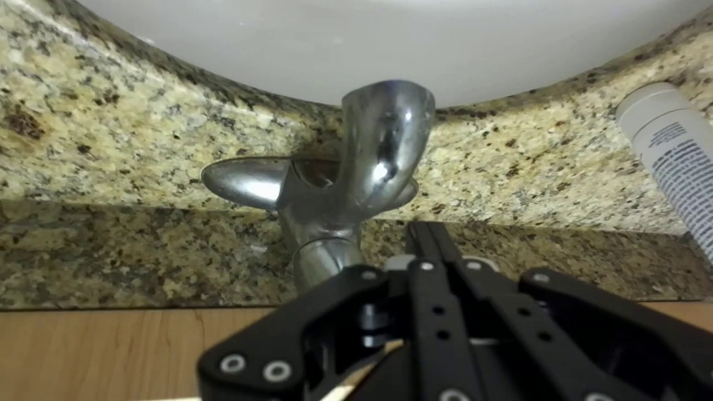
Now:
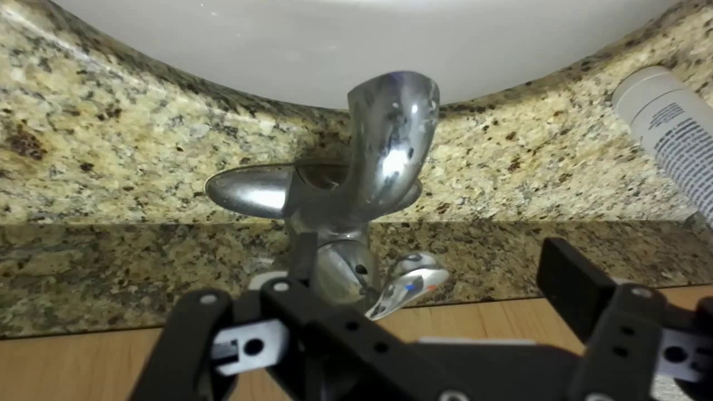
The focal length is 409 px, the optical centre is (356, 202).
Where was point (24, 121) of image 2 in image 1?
[22, 102]
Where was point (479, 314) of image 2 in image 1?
hidden
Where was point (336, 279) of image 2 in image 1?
[322, 277]
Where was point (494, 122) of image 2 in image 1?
[495, 129]
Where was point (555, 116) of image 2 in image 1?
[556, 126]
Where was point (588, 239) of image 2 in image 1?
[582, 248]
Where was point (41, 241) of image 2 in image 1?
[37, 217]
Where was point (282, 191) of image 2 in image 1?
[277, 184]
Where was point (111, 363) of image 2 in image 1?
[99, 342]
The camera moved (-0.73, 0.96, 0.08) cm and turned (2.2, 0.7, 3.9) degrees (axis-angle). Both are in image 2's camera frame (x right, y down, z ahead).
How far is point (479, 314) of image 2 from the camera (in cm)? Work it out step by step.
Same point in image 1: hidden, so can't triangulate
Depth ≈ 33.2 cm
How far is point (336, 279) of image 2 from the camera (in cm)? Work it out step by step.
Same point in image 1: (322, 277)
Lens distortion: small
Without the rotation = (322, 277) rotated by (-2.2, -0.7, -3.9) degrees = (322, 296)
Parallax in y = 296 - 279 = 17 px
Pixels from centre = 296 - 202 = 94 px
Depth = (focal length * move down - pixels from centre * move ahead) / parallax = (409 * 0.96 - 94 * 0.08) / 17 = (392.64 - 7.52) / 17 = 385.12 / 17 = 22.7 cm
